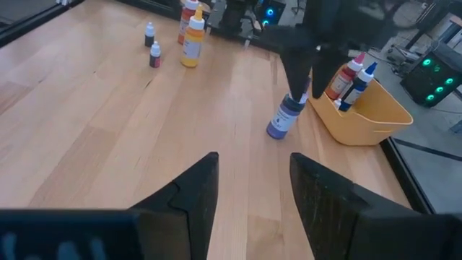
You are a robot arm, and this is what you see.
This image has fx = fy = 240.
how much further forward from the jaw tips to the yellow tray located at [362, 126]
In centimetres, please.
27.6 cm
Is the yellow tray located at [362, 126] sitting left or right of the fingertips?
Right
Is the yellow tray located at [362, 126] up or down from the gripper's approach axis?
Down
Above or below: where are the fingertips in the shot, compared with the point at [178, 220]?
Above
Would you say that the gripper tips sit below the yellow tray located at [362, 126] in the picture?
Yes
